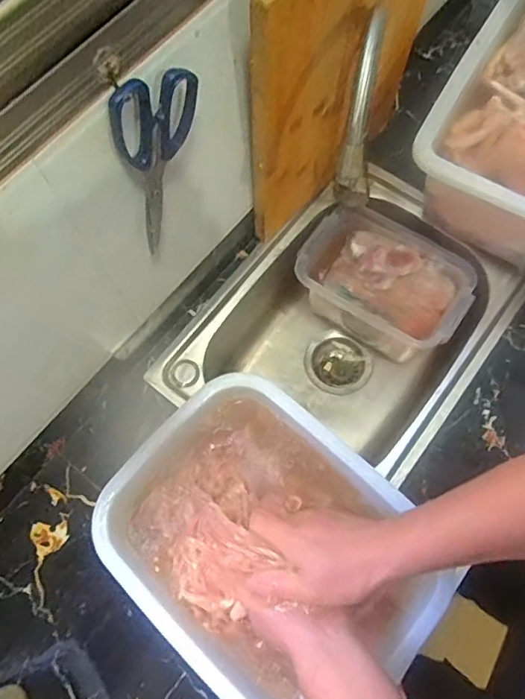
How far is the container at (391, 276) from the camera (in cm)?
80.9
